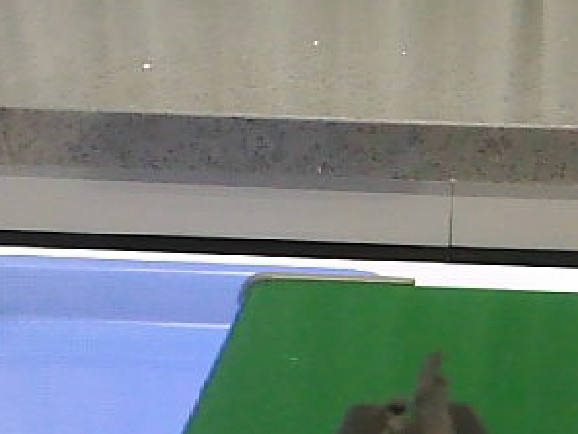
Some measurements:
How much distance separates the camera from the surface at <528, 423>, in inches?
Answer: Roughly 13.1 inches.
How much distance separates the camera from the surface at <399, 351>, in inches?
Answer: Roughly 15.0 inches.
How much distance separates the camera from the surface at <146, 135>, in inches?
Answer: Roughly 24.3 inches.
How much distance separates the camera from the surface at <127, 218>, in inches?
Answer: Roughly 25.8 inches.
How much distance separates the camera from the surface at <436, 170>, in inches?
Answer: Roughly 23.6 inches.
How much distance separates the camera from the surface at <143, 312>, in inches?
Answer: Roughly 21.6 inches.
